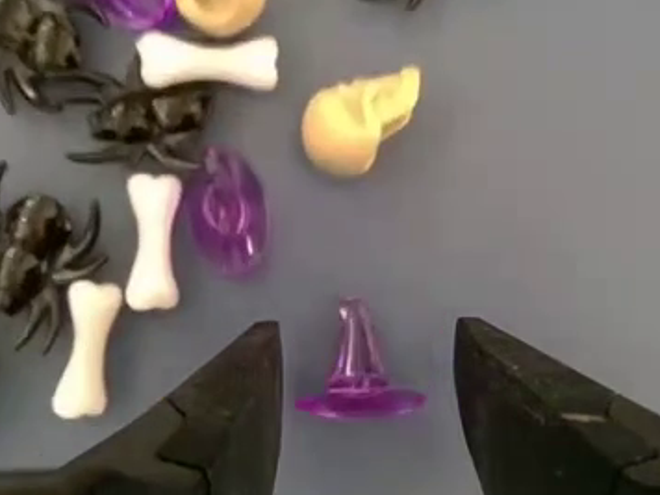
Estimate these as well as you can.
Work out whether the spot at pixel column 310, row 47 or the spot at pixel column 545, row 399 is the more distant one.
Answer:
the spot at pixel column 310, row 47
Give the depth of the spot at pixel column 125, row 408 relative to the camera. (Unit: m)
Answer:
0.111 m
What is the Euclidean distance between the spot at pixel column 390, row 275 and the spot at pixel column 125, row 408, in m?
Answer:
0.056 m
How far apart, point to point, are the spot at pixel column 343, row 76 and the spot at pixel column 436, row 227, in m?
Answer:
0.034 m
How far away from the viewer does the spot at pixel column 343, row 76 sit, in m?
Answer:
0.115 m
